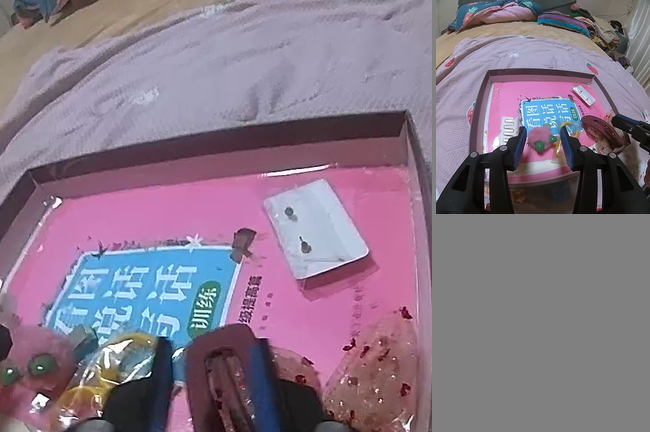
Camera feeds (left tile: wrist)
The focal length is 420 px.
Query: How wide is the white earring card at (317, 230), for grasping purposes?
Result: 4 centimeters
Query: How much distance separates the camera from the white earring card at (317, 230)?
Result: 21 centimeters
Query: Estimate depth: the dark red hair clip at (221, 413).
Result: 14 centimeters
